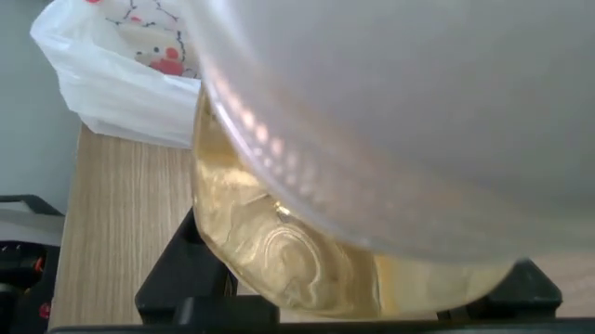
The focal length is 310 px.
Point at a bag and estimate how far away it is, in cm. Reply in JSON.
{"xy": [102, 59], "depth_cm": 27.5}
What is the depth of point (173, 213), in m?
0.30
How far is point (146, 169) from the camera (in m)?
0.32
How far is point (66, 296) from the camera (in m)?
0.23
